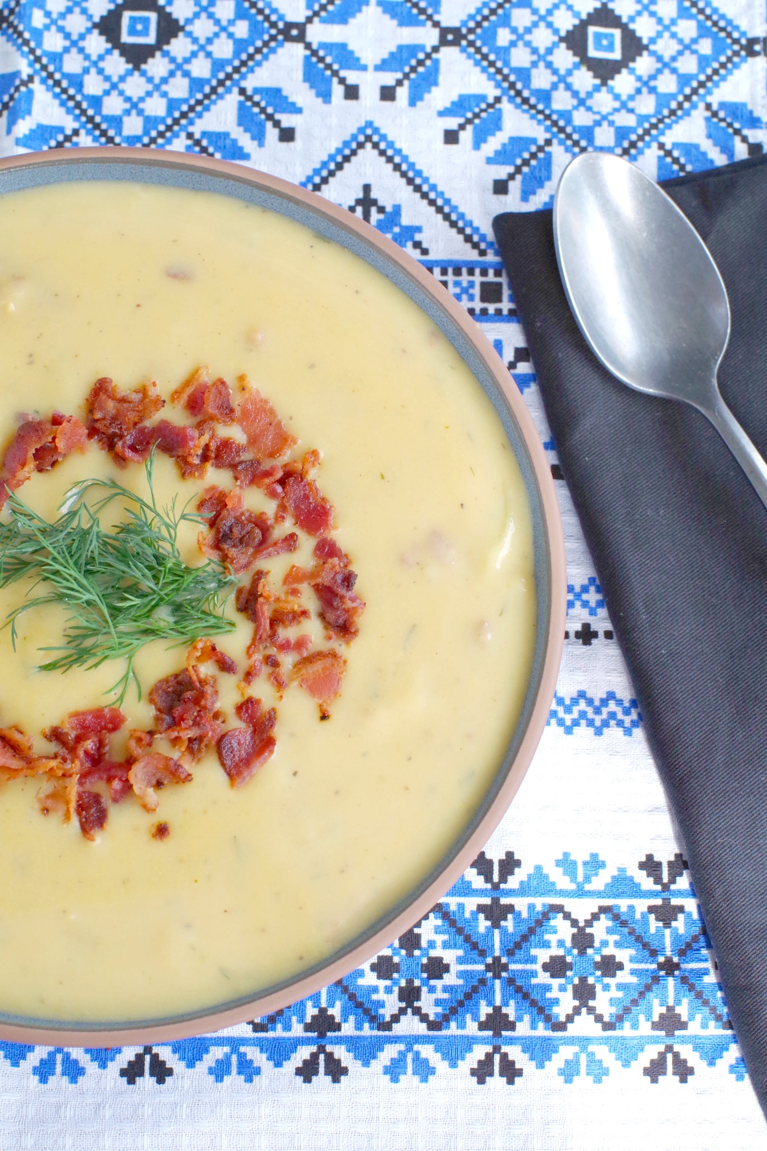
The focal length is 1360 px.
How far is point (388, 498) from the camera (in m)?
0.325
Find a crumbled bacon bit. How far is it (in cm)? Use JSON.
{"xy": [188, 711], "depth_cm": 31.8}
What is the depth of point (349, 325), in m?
0.330
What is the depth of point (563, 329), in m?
0.362
